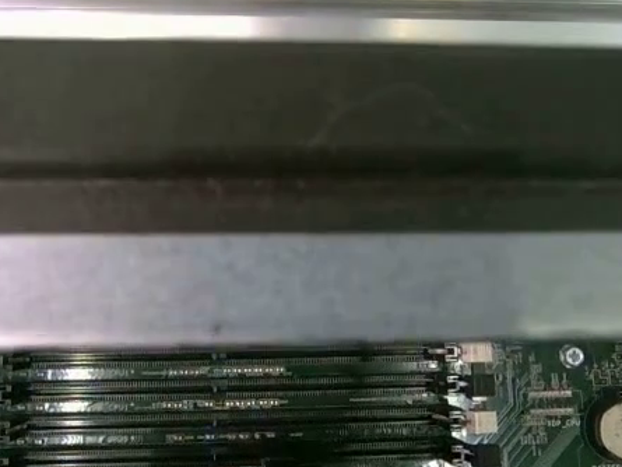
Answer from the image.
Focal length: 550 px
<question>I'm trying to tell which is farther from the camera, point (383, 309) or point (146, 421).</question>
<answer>point (146, 421)</answer>
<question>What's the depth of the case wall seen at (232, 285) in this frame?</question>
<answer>0.033 m</answer>
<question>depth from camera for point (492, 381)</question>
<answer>0.173 m</answer>
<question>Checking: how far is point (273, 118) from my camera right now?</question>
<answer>0.034 m</answer>
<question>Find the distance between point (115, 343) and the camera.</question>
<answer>0.032 m</answer>
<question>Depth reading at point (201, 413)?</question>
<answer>0.173 m</answer>
